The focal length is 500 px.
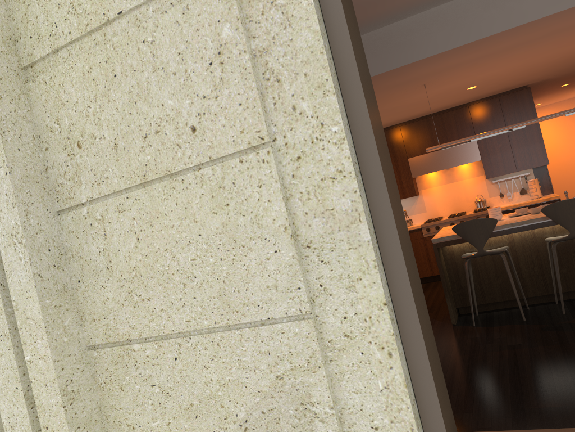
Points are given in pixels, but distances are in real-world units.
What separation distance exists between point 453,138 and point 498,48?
121 inches

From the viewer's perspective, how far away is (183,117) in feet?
5.37

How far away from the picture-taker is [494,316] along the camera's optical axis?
16.8 ft

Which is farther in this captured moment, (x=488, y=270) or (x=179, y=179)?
(x=488, y=270)

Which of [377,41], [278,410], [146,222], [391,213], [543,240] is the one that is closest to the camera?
[391,213]

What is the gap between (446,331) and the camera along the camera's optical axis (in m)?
4.99

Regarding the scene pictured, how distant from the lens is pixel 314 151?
148 centimetres

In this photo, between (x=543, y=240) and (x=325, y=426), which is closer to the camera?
(x=325, y=426)

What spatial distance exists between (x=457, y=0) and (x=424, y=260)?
4.33 m

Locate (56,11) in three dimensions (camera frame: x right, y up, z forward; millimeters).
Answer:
(-854, 754, 1840)

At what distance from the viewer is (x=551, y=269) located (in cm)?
499

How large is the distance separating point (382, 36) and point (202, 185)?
11.9 ft

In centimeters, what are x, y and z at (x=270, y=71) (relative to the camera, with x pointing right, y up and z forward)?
(-5, 44, 152)

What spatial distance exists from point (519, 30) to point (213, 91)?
3.81m

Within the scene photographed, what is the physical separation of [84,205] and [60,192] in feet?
0.40

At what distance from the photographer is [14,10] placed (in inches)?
76.1

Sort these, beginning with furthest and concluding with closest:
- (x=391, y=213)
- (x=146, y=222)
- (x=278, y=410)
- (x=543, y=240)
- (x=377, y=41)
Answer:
(x=543, y=240) → (x=377, y=41) → (x=146, y=222) → (x=278, y=410) → (x=391, y=213)

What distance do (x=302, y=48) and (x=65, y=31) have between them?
949 mm

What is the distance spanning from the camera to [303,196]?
1508mm

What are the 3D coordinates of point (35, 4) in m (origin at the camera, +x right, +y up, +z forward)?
(-0.95, 0.80, 1.88)

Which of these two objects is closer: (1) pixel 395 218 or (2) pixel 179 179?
(1) pixel 395 218

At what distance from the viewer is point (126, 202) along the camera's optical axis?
69.9 inches

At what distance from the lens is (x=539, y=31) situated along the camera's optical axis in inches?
179
